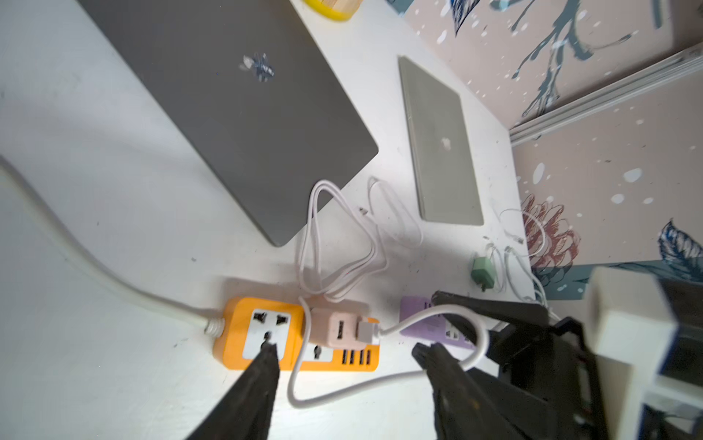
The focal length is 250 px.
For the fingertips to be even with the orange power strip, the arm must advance 78 millimetres.
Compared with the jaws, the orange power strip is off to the left.
